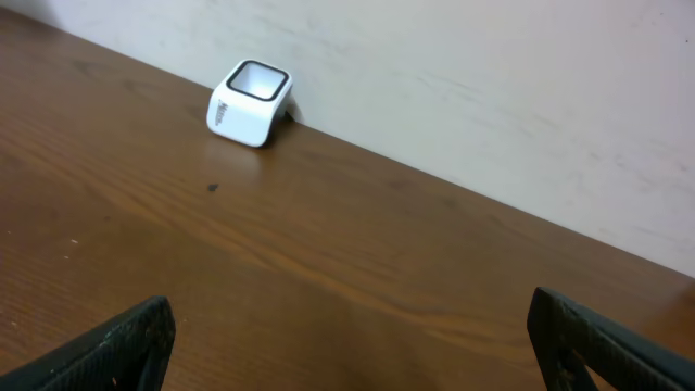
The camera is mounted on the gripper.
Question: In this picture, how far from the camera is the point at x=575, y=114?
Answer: The distance from the camera to the point at x=575, y=114 is 20.3 inches.

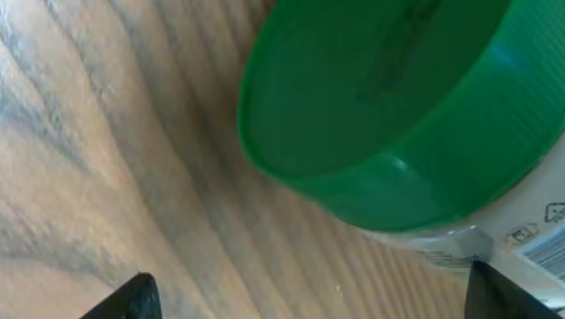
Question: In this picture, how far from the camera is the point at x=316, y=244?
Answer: The distance from the camera to the point at x=316, y=244 is 6.1 inches.

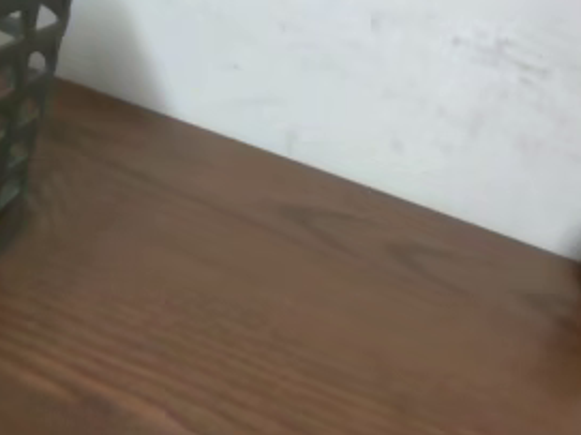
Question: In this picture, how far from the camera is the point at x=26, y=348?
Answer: The distance from the camera to the point at x=26, y=348 is 13.1 inches.

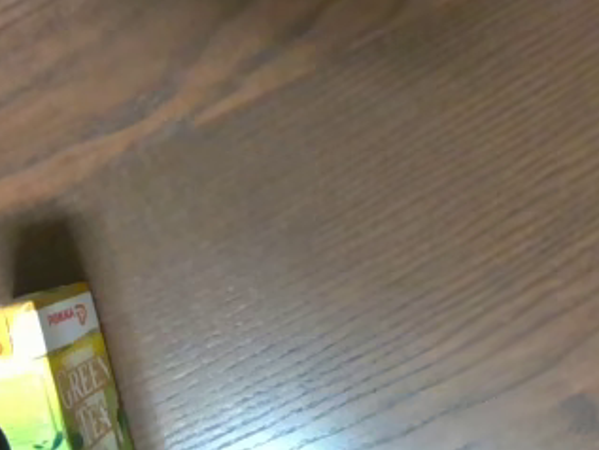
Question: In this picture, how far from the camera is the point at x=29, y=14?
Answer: The distance from the camera to the point at x=29, y=14 is 10.8 inches.

